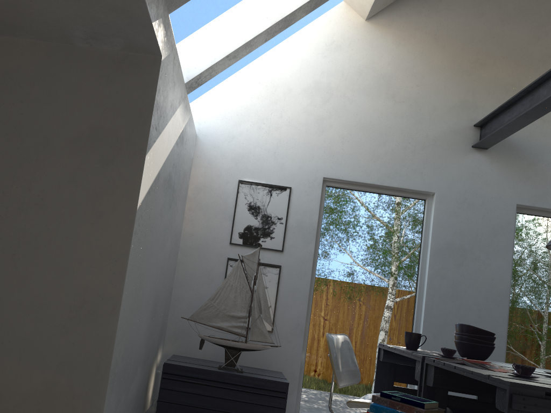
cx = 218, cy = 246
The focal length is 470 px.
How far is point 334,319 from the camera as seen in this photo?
412 centimetres

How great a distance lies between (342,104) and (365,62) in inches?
17.9

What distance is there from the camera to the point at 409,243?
4.17m

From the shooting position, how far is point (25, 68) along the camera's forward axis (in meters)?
2.47

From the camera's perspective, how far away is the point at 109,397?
7.67 ft

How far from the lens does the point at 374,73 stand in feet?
14.0

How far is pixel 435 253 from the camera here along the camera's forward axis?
13.3 ft

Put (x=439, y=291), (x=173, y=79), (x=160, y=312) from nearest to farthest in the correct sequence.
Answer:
(x=173, y=79), (x=160, y=312), (x=439, y=291)

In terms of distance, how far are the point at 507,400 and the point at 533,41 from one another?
394 centimetres

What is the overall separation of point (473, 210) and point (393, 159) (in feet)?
2.64

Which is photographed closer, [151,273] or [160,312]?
[151,273]

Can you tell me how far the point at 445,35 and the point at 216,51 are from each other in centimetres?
237

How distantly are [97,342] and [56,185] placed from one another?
0.82 m

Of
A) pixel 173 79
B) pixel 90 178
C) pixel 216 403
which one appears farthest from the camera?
pixel 216 403

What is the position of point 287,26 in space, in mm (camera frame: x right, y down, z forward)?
(527, -1614, 3442)

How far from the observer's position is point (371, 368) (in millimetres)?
4062

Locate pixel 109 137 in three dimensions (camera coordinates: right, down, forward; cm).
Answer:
(-55, -56, 241)

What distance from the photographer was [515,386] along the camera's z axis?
5.60 ft

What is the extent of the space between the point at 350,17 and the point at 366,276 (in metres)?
2.38

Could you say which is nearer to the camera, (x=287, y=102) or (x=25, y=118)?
(x=25, y=118)

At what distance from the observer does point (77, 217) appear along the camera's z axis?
237 cm

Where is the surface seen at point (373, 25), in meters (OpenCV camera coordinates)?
(1.45, -2.03, 4.32)

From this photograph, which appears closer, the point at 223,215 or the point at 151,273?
the point at 151,273
